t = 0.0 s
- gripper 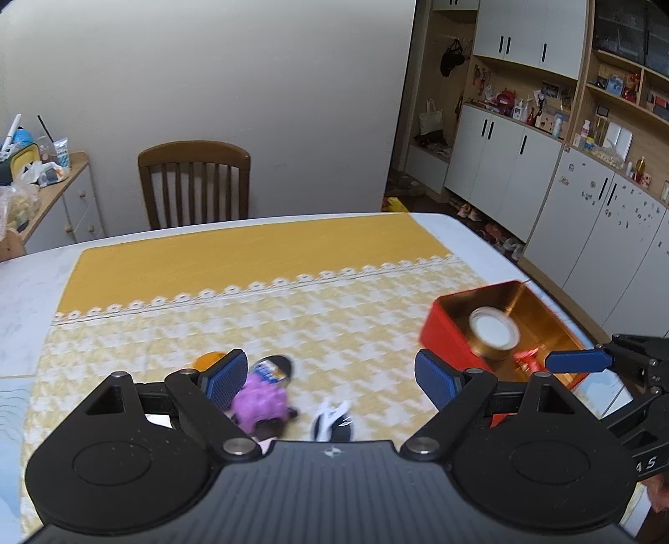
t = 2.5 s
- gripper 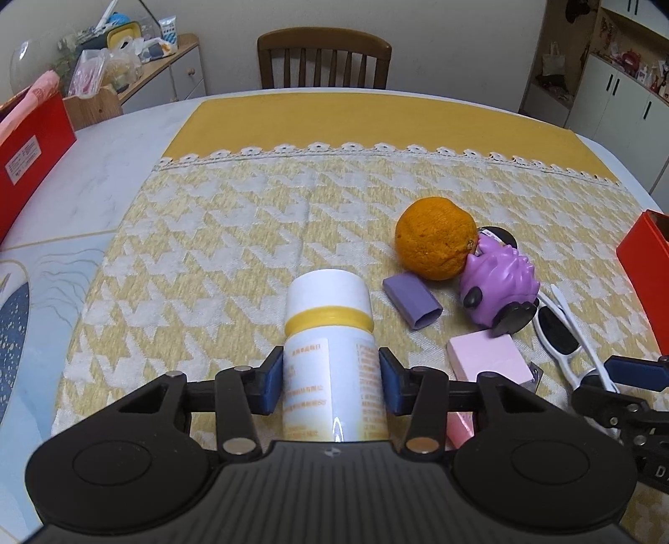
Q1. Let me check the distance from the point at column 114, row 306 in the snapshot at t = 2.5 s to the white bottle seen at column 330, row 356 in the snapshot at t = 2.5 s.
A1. 0.6 feet

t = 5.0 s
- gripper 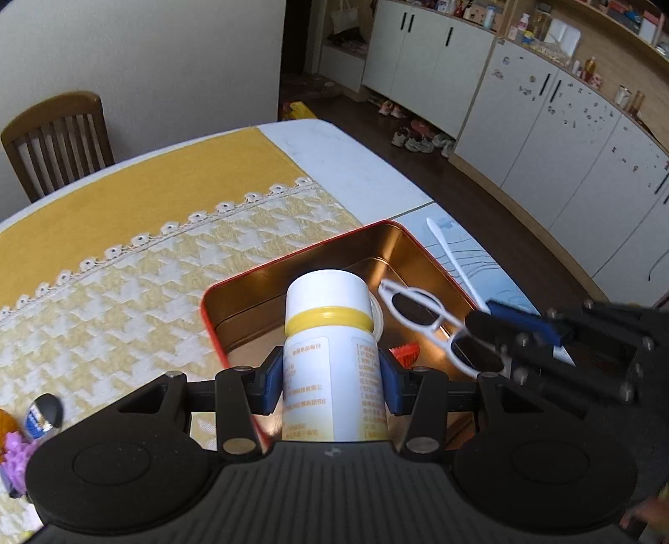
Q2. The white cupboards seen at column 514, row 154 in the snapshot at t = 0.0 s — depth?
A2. 6.1 feet

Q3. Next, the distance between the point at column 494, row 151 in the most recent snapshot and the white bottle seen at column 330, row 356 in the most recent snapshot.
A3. 6.4 feet

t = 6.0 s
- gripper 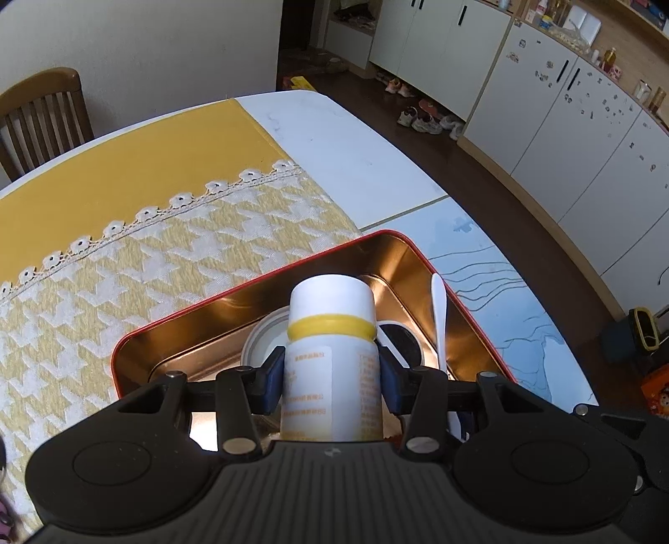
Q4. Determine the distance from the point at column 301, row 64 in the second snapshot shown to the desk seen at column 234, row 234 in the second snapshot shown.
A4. 3.1 feet

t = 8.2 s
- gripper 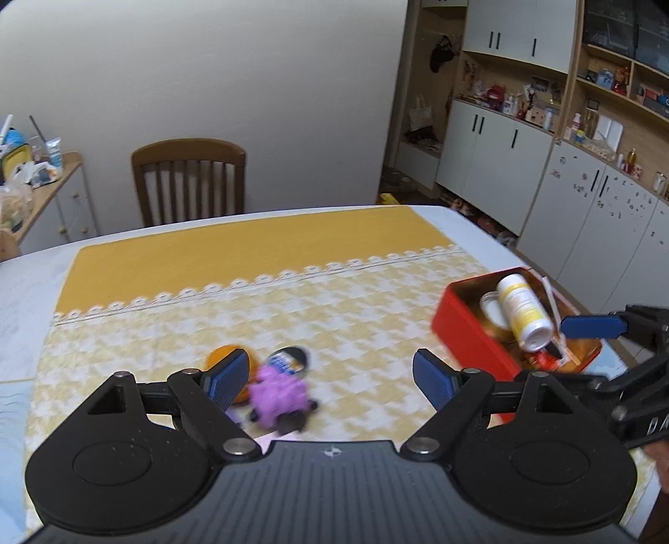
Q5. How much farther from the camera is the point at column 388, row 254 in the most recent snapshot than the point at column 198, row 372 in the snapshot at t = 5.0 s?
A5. 0.9 feet

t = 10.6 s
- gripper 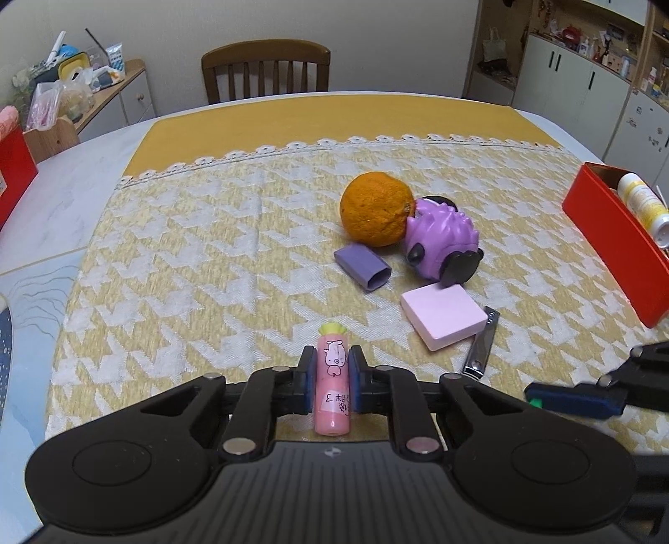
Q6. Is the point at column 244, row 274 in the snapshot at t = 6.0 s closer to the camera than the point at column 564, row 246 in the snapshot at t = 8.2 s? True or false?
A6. true

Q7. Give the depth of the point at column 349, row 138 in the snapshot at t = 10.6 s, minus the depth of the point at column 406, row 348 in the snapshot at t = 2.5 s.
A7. 0.5 feet

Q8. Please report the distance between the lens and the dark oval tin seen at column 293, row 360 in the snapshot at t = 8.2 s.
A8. 1.0 feet

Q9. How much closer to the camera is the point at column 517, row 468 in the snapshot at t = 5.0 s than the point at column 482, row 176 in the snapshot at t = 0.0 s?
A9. 7.1 feet

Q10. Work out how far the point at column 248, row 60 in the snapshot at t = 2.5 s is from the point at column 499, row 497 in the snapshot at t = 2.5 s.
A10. 3.9 feet

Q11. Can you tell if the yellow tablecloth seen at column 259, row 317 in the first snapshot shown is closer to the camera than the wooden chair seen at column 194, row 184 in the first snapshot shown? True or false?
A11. true

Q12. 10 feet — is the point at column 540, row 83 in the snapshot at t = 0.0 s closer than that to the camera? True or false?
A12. true

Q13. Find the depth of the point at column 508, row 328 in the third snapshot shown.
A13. 0.5 feet

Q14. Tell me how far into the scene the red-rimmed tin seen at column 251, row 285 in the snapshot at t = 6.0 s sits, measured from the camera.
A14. 0.5 feet

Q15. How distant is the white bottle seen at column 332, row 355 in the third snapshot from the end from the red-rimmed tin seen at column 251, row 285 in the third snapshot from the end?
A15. 0.2 feet

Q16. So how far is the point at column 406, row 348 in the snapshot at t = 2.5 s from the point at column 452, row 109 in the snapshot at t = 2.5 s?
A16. 1.3 feet

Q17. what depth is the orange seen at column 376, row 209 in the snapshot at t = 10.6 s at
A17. 0.6 feet

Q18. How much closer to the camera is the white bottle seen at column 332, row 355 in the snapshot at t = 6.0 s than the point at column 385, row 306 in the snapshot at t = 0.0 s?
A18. 1.0 feet

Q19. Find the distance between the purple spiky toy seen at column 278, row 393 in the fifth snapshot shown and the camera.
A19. 0.8 feet

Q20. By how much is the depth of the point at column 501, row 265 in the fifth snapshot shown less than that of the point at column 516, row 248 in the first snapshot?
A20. 5.0 feet

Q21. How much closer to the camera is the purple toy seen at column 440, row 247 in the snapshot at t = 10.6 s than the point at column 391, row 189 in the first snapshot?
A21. 8.4 feet

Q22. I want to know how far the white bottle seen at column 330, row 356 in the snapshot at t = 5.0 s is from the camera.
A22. 0.4 feet

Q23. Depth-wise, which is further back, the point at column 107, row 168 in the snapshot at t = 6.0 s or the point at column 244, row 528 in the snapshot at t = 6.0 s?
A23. the point at column 107, row 168 in the snapshot at t = 6.0 s

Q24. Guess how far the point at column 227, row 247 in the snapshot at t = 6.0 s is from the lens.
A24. 0.8 feet

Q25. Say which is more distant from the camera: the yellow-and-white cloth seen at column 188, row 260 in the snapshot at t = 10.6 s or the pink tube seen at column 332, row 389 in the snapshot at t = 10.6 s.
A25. the yellow-and-white cloth

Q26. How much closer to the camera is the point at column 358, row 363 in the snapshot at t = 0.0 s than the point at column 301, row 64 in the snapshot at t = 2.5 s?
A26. 1.7 feet

